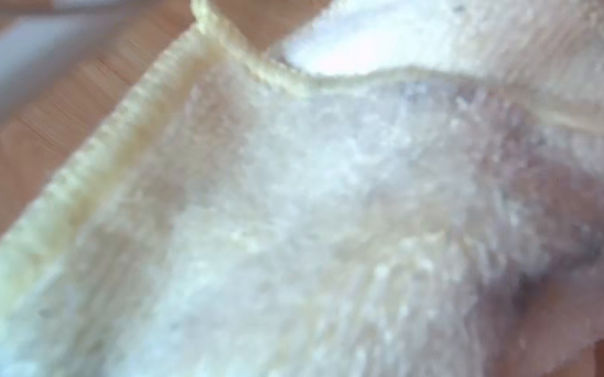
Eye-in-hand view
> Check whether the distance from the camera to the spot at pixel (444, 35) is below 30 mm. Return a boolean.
false
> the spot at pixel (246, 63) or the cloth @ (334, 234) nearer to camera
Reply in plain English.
From the camera's viewpoint, the closer of the spot at pixel (246, 63) and the cloth @ (334, 234) is the cloth @ (334, 234).
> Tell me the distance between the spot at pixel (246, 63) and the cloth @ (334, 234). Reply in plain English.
distance from the spot at pixel (246, 63) to the cloth @ (334, 234) is roughly 44 mm
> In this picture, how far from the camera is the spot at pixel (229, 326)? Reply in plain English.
Seen from the camera, the spot at pixel (229, 326) lies at a depth of 66 mm.
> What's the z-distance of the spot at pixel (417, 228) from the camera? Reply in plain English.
The spot at pixel (417, 228) lies at roughly 62 mm from the camera.
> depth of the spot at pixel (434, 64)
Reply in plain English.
In this image, the depth of the spot at pixel (434, 64) is roughly 81 mm.
